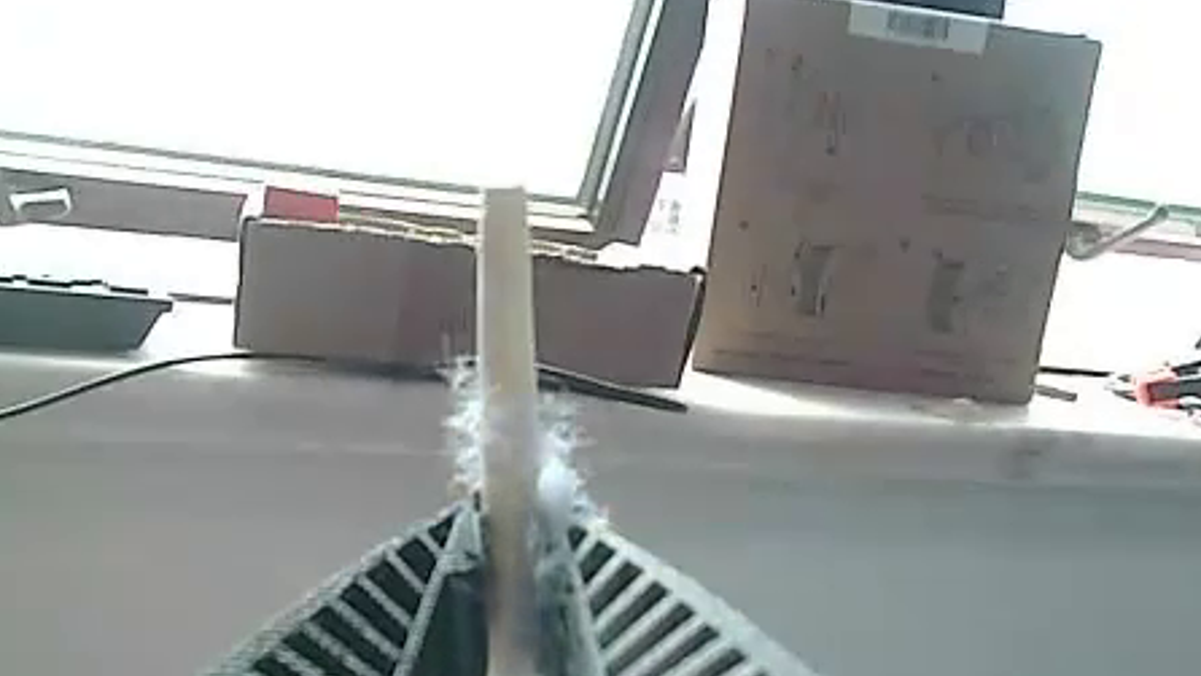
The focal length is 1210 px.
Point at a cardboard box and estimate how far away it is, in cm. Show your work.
Location: (889, 149)
Edge pixels: (690, 171), (1065, 230)
Span in pixels = √((1065 − 690)² + (230 − 171)²) = 380 px
Physical span ≈ 17.9 cm
Depth = focal length × physical span ÷ span in pixels = 1210 × 17.9 ÷ 380 = 57.0 cm
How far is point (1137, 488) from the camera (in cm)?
58.5
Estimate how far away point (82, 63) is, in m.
0.759
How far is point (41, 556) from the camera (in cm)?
45.0
